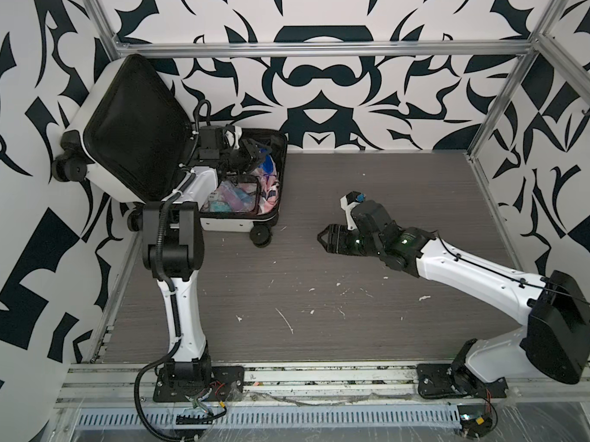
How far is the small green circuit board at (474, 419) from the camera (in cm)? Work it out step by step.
Actual size ≈ 6.8 cm
Edges: (459, 422), (490, 416)
Size in the image = √((490 − 459)² + (422 − 416)²) = 32 px
Focal length ≈ 330 px
Distance from the camera = focal length × actual size / size in the image = 330 × 6.8 / 32 = 70.1 cm
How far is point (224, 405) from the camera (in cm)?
71.0
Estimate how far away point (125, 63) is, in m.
0.889
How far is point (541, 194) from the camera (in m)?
0.932
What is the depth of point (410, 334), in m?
0.829
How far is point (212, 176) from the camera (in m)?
0.751
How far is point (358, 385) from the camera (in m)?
0.759
